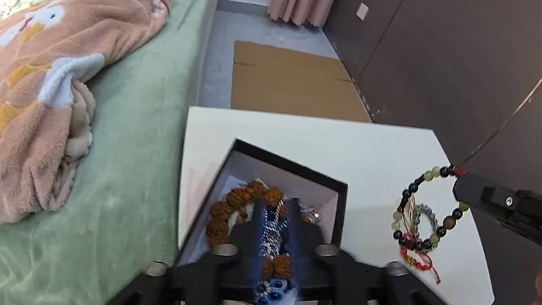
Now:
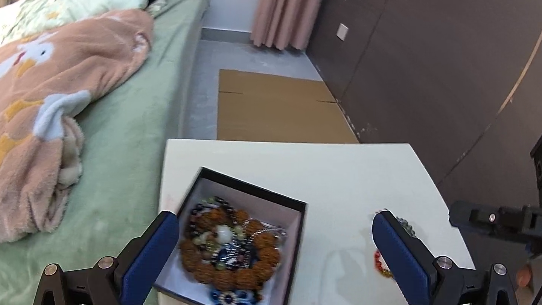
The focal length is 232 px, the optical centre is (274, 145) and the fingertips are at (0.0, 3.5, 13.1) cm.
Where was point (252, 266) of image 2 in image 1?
[287, 251]
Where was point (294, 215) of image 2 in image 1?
[331, 196]
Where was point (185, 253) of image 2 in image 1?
[215, 236]
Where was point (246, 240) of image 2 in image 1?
[279, 222]
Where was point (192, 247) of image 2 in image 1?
[223, 229]
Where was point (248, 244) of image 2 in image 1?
[283, 226]
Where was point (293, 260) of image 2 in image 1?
[335, 247]
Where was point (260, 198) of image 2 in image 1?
[296, 175]
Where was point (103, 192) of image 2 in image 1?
[116, 164]
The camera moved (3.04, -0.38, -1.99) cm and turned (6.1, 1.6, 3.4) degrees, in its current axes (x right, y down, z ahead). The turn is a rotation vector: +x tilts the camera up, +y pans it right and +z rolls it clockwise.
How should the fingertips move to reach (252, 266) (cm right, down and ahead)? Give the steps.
Same point in image 1: (287, 251)
Lens distortion: too large to triangulate
Estimated depth ≈ 18.7 cm
Right of the camera ≈ -1.9 cm
Down from the camera ≈ 10.8 cm
From the fingertips = (right, down, depth) - fingertips = (-1.9, 10.8, 18.7) - (0.0, 3.5, 13.1) = (-1.9, 7.3, 5.6) cm
Between the fingers? no
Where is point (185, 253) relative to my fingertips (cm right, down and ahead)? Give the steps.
Same point in image 1: (215, 236)
Lens distortion: too large to triangulate
Estimated depth ≈ 17.6 cm
Right of the camera ≈ -7.8 cm
Down from the camera ≈ 9.5 cm
From the fingertips = (right, down, depth) - fingertips = (-7.8, 9.5, 17.6) - (0.0, 3.5, 13.1) = (-7.8, 6.0, 4.5) cm
Between the fingers? no
